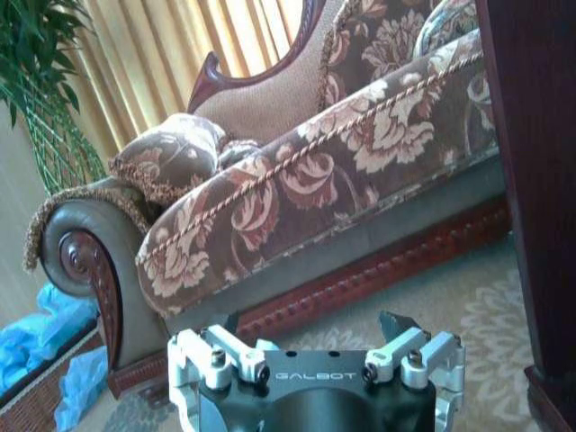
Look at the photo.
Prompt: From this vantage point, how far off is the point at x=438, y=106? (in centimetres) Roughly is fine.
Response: About 66 cm

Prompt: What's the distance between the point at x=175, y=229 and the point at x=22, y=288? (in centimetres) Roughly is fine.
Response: About 198 cm

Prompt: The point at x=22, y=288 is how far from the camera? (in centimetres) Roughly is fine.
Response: About 200 cm

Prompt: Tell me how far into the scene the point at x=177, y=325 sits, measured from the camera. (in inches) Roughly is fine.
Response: About 37 in

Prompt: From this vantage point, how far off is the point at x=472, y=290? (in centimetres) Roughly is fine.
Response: About 79 cm

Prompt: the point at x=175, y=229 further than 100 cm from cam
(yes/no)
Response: No

